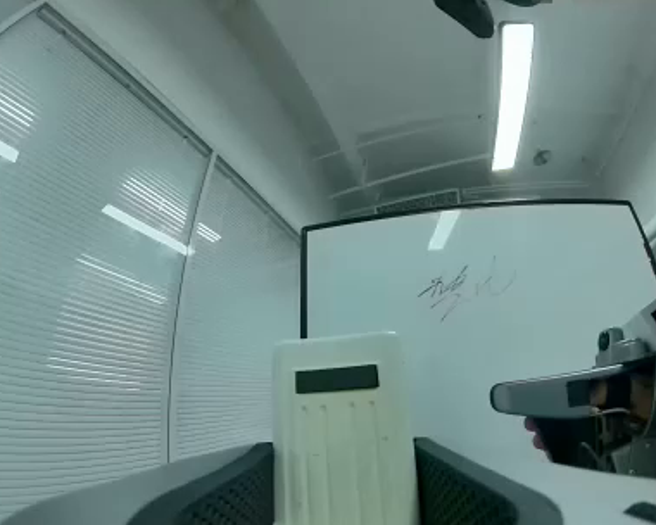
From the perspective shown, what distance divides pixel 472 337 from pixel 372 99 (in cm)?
205.6

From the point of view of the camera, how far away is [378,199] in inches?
121.32

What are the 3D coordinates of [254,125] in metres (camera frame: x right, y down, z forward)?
(-0.483, -0.931, 1.700)

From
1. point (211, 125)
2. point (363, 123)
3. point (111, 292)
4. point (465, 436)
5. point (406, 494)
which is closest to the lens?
point (406, 494)

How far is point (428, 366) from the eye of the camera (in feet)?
1.97

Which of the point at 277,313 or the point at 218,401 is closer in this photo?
the point at 218,401

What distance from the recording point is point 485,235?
0.72 m

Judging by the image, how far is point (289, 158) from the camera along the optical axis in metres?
2.10

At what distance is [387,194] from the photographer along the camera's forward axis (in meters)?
3.01

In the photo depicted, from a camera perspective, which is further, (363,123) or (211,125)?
(363,123)

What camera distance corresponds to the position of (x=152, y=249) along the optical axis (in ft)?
2.99

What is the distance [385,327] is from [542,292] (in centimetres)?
46.0

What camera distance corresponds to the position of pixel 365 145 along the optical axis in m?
2.43

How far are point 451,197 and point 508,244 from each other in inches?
94.99

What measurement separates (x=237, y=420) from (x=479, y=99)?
2885mm

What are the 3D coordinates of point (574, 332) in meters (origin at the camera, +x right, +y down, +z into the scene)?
(0.666, 0.152, 0.525)

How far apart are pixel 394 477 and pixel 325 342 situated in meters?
0.05

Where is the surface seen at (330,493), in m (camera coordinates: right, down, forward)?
(0.000, 0.073, 0.063)

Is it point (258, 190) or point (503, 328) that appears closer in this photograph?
point (503, 328)

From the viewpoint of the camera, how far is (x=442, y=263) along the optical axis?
71.7cm

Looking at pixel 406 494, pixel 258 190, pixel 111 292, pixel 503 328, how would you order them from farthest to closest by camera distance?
pixel 258 190 → pixel 111 292 → pixel 503 328 → pixel 406 494

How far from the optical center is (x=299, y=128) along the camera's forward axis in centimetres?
229.5

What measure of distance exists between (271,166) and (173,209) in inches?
37.08
